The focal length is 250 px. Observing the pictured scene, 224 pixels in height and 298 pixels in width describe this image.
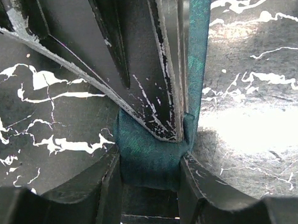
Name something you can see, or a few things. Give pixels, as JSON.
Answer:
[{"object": "teal tie", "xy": [148, 156]}]

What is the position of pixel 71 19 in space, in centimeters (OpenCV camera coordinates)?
(-2.9, -3.4, 9.3)

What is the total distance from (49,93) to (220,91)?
11.8cm

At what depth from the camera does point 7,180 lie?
0.17 m

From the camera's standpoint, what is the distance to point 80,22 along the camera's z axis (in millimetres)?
93

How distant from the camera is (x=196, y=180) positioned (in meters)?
0.09

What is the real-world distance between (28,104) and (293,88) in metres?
0.18

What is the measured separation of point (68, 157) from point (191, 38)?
0.11 metres

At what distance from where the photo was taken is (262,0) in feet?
0.51

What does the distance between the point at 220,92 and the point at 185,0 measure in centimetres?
6.8

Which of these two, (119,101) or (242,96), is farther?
(242,96)

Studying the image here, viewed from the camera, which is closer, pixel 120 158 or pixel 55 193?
pixel 55 193

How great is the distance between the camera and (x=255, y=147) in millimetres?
145

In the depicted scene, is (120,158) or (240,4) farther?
(240,4)

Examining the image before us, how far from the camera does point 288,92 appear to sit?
14.6 cm

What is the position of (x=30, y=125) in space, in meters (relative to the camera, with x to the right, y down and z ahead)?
(-0.083, 0.009, 0.175)

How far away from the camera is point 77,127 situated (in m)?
0.17

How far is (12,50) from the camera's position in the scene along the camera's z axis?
0.19 metres
